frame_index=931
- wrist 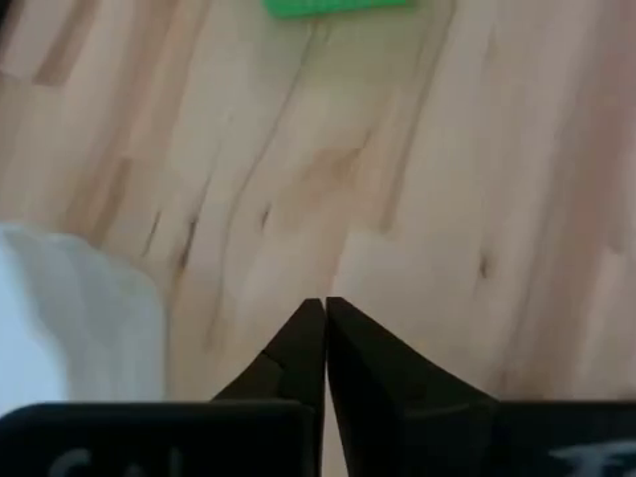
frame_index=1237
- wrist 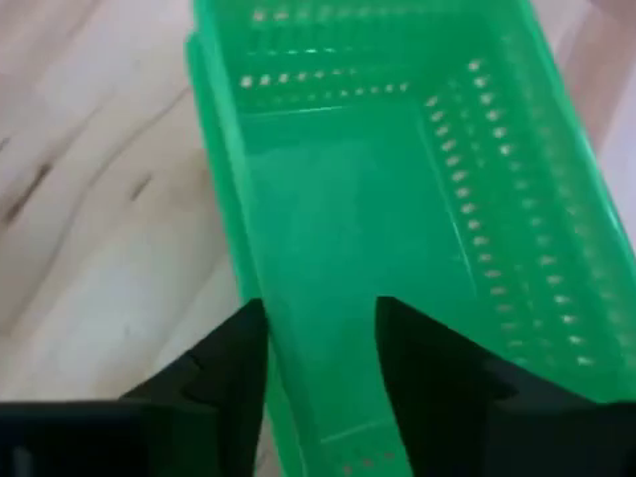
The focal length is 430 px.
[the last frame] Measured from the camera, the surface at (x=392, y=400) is 9.5 centimeters away.
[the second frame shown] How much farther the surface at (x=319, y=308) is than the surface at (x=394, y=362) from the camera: 7.5 centimeters.
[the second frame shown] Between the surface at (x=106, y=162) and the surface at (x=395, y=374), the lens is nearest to the surface at (x=395, y=374).
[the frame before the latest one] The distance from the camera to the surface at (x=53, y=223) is 22.7 centimeters.
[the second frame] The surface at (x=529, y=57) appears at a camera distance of 14.9 centimeters.
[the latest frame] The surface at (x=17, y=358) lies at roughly 15.0 centimeters from the camera.
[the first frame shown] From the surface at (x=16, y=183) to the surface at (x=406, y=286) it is 22.5 centimeters.
